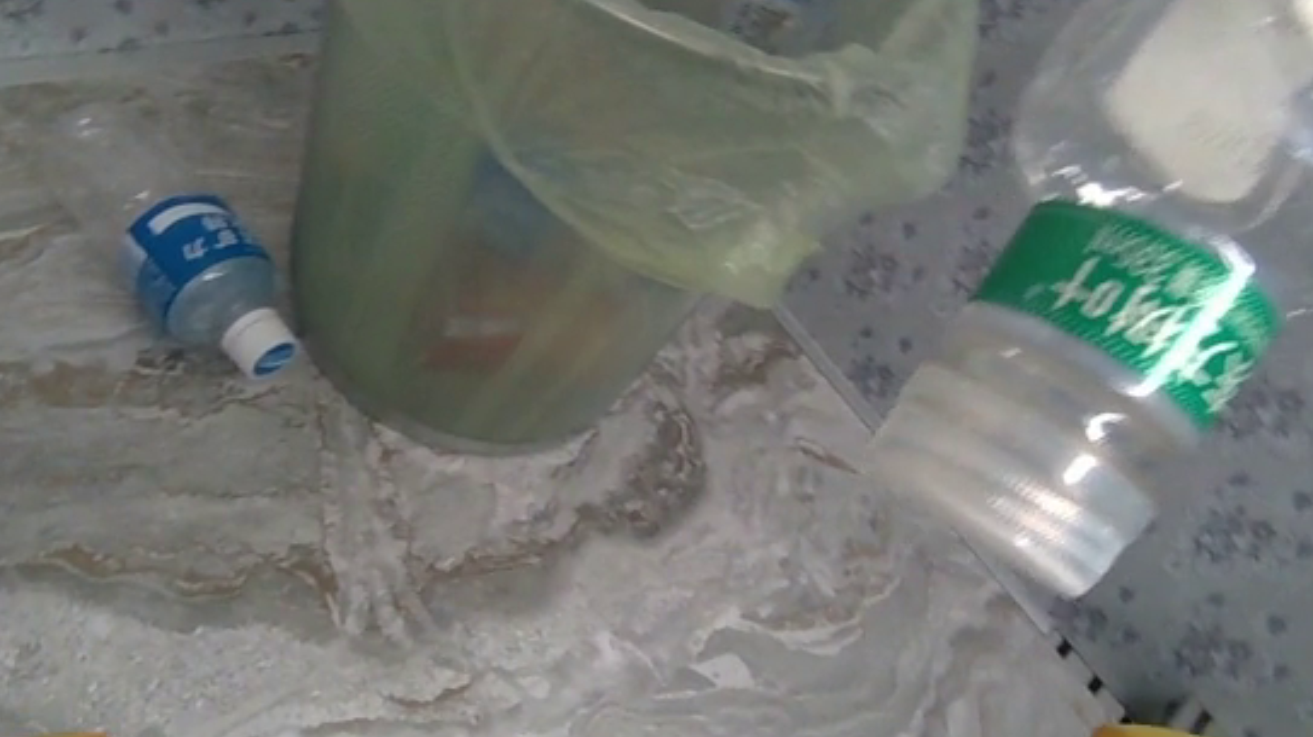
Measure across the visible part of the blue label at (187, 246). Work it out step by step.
True size ≈ 5.7 cm
Edge pixels: (134, 279), (235, 218)
Apparent size = √((235 - 134)² + (279 - 218)²) = 118 px
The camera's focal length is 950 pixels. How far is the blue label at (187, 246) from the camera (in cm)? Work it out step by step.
Depth = focal length · true size / apparent size = 950 · 5.7 / 118 = 45.9 cm
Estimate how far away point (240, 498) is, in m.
0.459
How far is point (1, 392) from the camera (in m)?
0.442
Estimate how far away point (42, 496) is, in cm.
42.3
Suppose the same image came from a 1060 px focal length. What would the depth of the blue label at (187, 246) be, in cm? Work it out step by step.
Depth = focal length · true size / apparent size = 1060 · 5.7 / 118 = 51.2 cm
